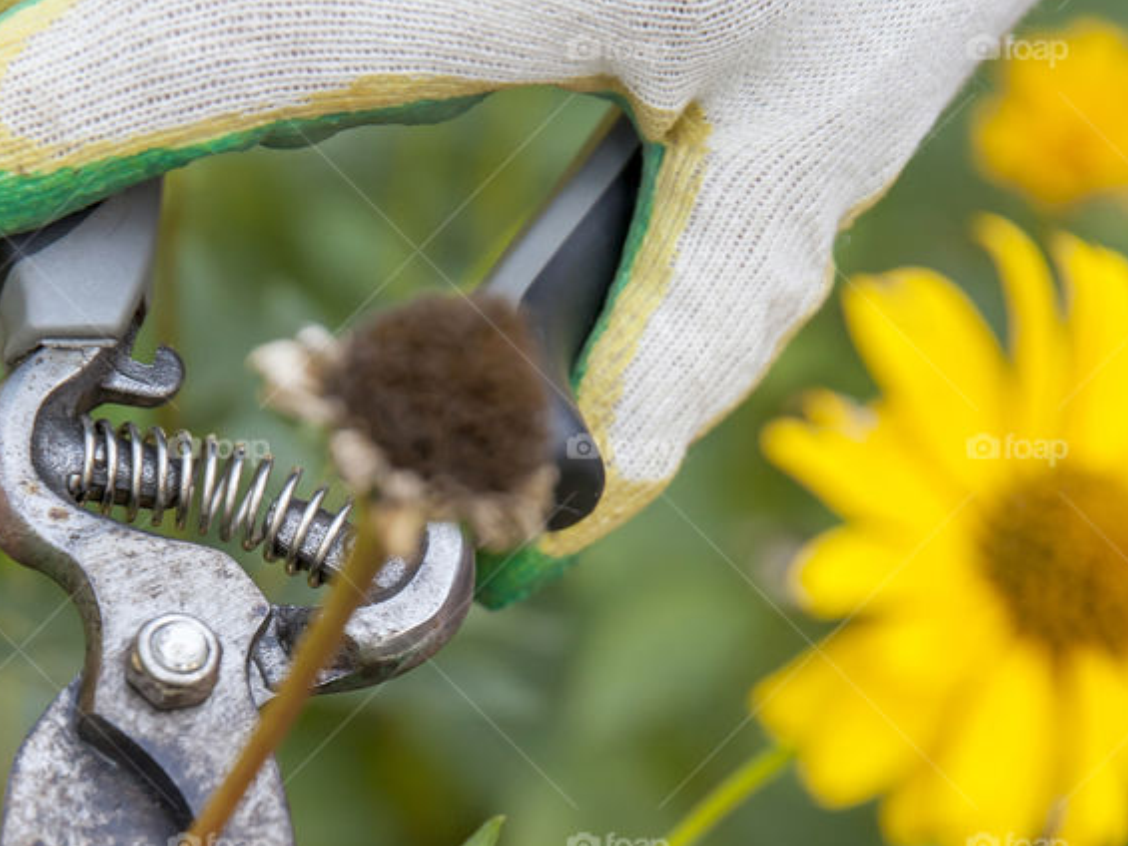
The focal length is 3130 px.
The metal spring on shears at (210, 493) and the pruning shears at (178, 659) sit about 1.2 in from each other.
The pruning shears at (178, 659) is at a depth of 17.2 in.
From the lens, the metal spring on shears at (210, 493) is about 17.9 in away.
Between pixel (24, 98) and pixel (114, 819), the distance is 4.2 in.
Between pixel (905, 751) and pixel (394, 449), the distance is 7.7 in.
